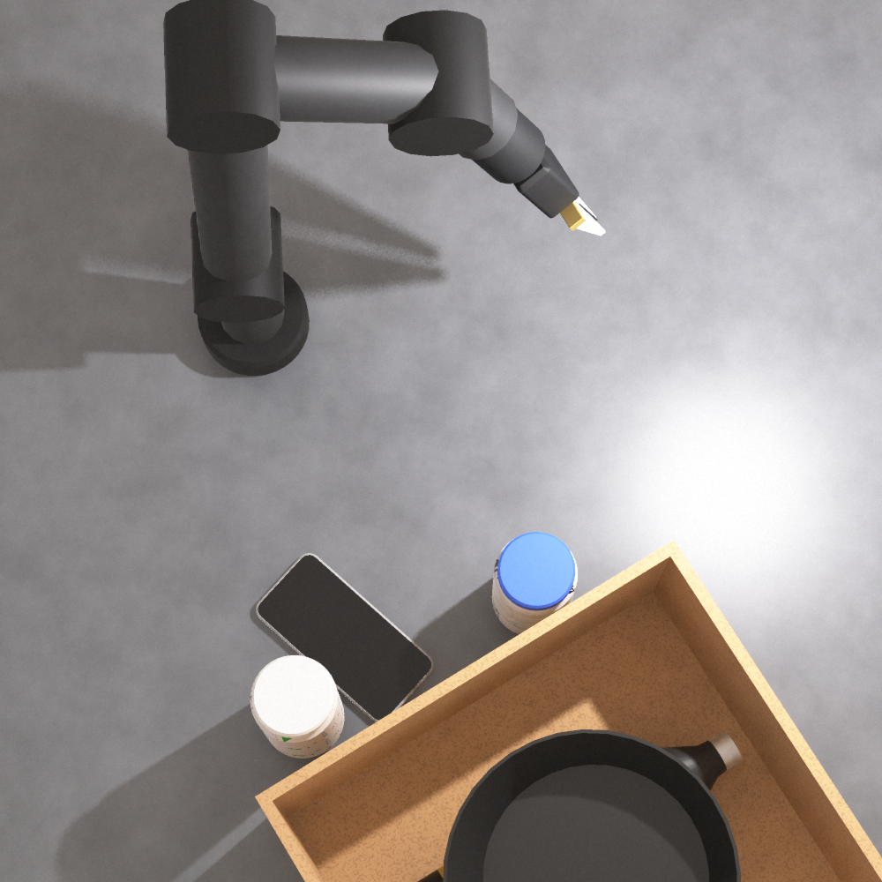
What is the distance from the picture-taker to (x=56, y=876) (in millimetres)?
1977

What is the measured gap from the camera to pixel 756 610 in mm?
2030

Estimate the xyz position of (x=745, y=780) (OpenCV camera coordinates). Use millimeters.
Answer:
(266, 296, 1990)

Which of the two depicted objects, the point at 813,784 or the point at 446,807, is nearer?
the point at 813,784

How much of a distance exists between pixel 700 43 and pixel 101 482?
699mm

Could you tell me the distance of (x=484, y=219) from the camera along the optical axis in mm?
2120

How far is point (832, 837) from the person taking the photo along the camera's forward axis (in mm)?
1894

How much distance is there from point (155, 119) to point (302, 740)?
2.074 feet

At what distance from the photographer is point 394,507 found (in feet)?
6.74

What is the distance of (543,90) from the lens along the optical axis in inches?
84.66

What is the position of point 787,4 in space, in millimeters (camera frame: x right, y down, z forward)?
(330, -416, 2170)

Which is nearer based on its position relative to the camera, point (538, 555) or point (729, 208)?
point (538, 555)

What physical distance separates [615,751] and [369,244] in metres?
0.55

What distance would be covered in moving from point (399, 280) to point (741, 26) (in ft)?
1.35

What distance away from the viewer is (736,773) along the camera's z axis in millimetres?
1992

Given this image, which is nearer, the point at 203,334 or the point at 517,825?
the point at 517,825

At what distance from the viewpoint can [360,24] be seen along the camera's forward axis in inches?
85.34
